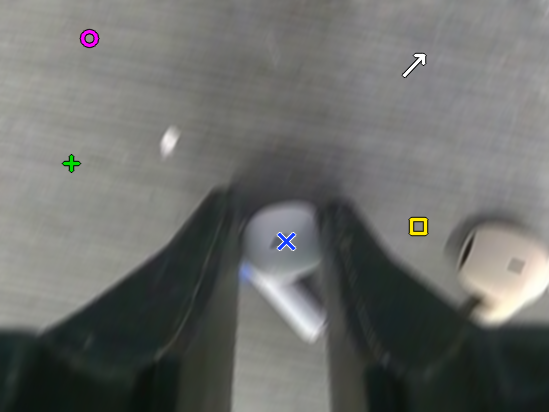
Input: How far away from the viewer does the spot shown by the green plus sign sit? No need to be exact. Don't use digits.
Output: One hundred fifty-three millimetres
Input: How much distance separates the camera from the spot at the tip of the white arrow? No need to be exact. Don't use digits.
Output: One hundred thirty-eight millimetres
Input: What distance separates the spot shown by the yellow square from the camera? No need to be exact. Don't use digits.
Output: One hundred fifty millimetres
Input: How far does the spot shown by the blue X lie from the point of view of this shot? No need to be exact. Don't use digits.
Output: One hundred forty-five millimetres
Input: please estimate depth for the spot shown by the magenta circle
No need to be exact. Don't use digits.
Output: One hundred forty-three millimetres
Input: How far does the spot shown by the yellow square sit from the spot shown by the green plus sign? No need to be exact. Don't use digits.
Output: Seventy-five millimetres
